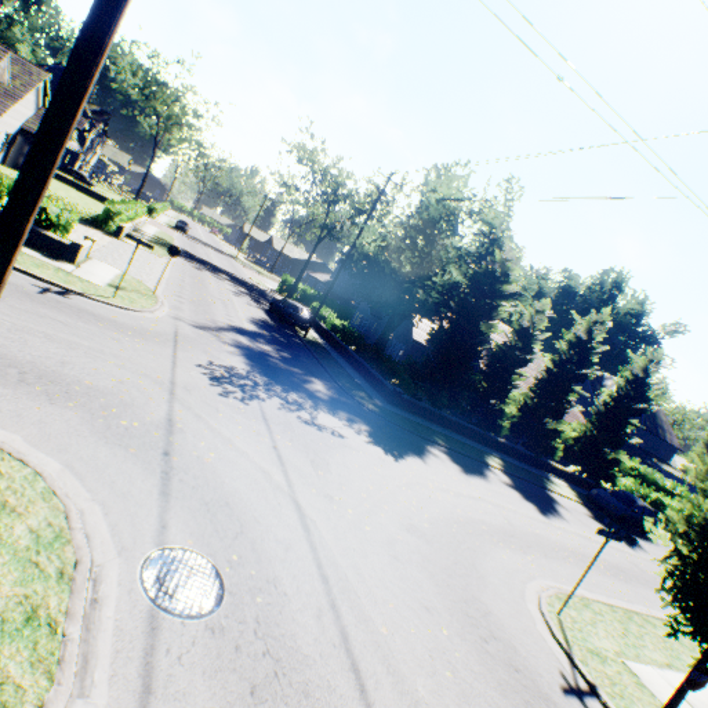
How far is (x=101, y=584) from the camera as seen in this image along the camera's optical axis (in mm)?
5021

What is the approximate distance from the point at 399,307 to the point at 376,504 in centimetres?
2042

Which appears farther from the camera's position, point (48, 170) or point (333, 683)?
point (333, 683)

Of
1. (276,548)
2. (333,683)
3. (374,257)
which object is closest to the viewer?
(333,683)

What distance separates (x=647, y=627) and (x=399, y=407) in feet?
42.8

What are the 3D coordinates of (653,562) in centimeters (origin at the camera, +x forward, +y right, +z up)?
(2155, 1374, -956)

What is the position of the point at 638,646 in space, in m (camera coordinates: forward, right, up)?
(11.36, 6.83, -7.04)

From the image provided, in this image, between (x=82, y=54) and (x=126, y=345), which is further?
(x=126, y=345)

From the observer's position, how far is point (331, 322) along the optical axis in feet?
115

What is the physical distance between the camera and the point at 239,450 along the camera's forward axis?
9.81 m

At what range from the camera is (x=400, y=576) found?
28.3 feet

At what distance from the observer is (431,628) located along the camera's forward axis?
7.67m

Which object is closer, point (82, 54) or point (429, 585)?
point (82, 54)

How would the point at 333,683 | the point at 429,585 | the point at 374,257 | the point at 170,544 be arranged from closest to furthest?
the point at 333,683 → the point at 170,544 → the point at 429,585 → the point at 374,257

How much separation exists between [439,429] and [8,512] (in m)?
20.8

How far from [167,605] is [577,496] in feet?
89.0

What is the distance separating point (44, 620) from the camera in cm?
424

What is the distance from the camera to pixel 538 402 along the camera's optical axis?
28.7 meters

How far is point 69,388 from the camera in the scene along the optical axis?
8386 mm

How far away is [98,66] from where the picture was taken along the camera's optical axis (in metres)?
3.15

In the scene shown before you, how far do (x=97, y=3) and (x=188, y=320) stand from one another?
15859 millimetres

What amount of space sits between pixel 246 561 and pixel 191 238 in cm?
6230

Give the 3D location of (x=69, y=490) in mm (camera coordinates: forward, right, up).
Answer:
(6021, -3967, -1893)
